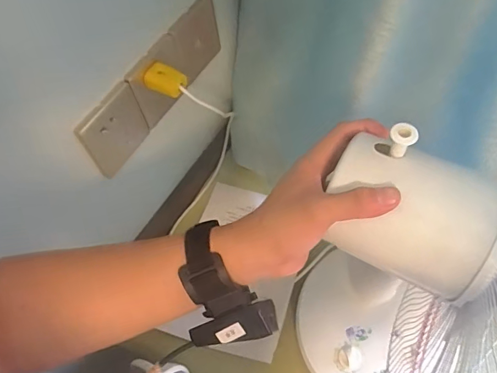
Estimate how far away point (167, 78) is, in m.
0.511
